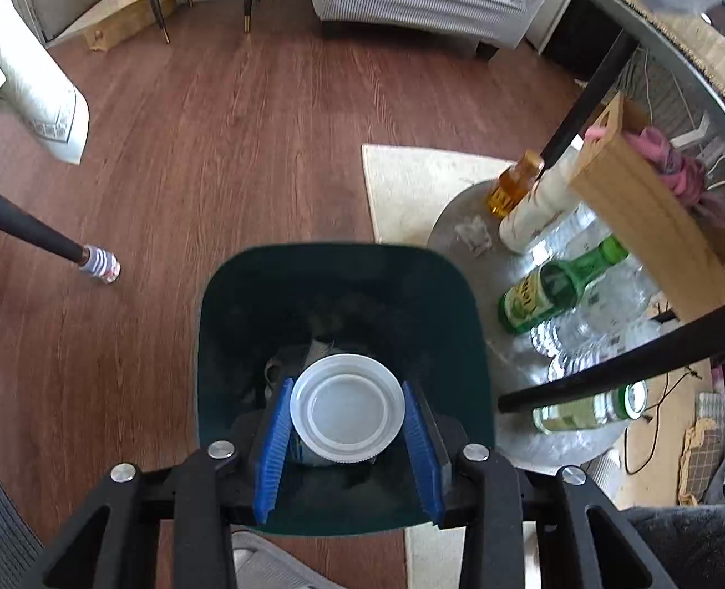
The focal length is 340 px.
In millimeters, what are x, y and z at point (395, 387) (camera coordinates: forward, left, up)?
(123, -13, -35)

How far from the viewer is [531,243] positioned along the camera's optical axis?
1.486ft

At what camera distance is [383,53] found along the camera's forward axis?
0.86m

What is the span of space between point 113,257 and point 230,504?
61.0 centimetres

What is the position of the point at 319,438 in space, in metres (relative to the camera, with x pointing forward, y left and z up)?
(0.113, 0.015, -0.051)

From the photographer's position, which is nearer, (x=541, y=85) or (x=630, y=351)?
(x=630, y=351)

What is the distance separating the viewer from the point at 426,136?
0.73 metres

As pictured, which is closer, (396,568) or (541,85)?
(396,568)

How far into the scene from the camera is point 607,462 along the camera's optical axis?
0.48m

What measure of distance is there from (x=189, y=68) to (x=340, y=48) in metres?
0.46

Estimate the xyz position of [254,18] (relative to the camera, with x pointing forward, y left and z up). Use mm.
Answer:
(889, 377, 1011)

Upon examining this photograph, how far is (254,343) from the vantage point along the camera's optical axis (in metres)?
0.42

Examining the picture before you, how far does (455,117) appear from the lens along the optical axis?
785mm

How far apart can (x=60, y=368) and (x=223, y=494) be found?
63.2 cm

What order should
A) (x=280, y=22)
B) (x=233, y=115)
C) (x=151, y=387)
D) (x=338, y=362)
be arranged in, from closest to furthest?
(x=338, y=362) < (x=151, y=387) < (x=233, y=115) < (x=280, y=22)

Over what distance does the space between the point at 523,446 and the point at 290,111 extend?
0.80 meters

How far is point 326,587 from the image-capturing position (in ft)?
1.19

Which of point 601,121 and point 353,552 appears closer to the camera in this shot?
point 601,121

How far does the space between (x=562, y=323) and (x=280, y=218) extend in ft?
1.60

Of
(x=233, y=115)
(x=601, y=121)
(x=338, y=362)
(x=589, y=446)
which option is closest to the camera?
(x=338, y=362)

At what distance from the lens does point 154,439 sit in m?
0.42

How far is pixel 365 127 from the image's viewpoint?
2.341 ft

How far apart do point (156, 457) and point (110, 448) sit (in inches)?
3.57
